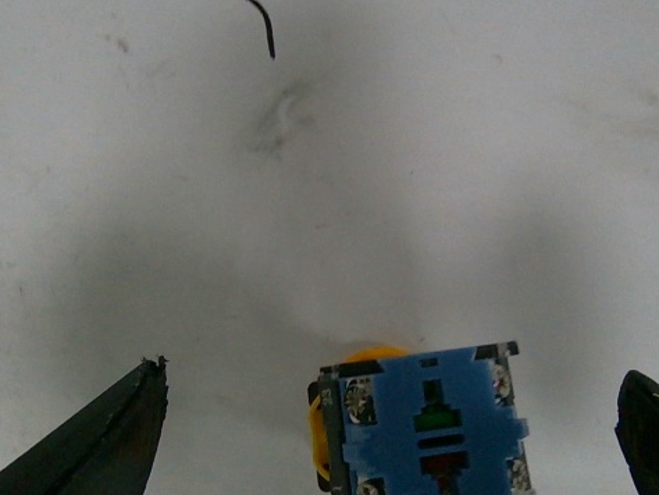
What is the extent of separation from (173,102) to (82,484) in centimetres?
13.9

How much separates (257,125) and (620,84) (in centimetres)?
13.0

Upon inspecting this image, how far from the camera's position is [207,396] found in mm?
161

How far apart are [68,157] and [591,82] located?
18.1cm

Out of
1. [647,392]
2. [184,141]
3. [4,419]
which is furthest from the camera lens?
[184,141]

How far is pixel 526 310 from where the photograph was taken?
173mm

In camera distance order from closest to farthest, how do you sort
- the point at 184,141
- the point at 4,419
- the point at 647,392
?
the point at 647,392
the point at 4,419
the point at 184,141

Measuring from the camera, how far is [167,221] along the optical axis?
0.174m

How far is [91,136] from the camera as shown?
0.592ft

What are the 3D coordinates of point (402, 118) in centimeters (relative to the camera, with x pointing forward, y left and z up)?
(18.8, -2.5, 4.4)

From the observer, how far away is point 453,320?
0.559ft

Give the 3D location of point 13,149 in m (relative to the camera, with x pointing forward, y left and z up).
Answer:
(0.178, 0.102, 0.032)

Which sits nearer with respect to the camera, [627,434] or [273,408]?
[627,434]

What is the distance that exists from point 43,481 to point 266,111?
14.0 cm

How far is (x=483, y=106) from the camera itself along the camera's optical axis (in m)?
0.191

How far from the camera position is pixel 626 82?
0.197 m

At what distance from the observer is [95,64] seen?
18.7 cm

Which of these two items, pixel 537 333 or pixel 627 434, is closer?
pixel 627 434

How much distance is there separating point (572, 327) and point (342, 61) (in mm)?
116

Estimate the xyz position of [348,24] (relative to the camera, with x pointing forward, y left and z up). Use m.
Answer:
(0.197, -0.007, 0.079)

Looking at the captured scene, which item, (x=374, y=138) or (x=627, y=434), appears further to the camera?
(x=374, y=138)

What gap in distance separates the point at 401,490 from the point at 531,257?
109mm

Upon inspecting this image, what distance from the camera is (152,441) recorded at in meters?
0.095
